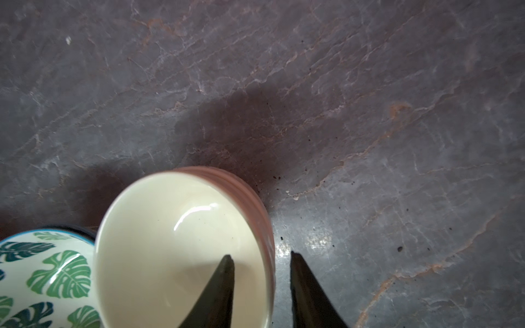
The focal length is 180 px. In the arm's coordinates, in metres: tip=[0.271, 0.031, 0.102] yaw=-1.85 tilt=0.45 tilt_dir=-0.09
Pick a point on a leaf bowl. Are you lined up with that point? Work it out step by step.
Leaf bowl: at (42, 273)
Going straight down, the gripper lands at: (268, 211)
Error right in the image: about -0.208 m
Error up in the image: about -0.051 m
Image right, in the arm's axes = (cos(yaw), sin(yaw)) = (cos(-1.85), sin(-1.85)) = (-0.276, -0.961)
Image up, in the arm's axes = (-sin(yaw), cos(yaw)) = (0.961, -0.276)
Move = error right * image right + error up * image up = -0.208 * (-0.276, -0.961) + (-0.051) * (0.961, -0.276) = (0.008, 0.214) m
New position = tip + move = (0.271, 0.031) + (0.008, 0.214) = (0.279, 0.245) m
Distance to move = sqrt(0.008^2 + 0.214^2) = 0.214 m
Lined up (within 0.02 m)? 0.214 >= 0.02, so no
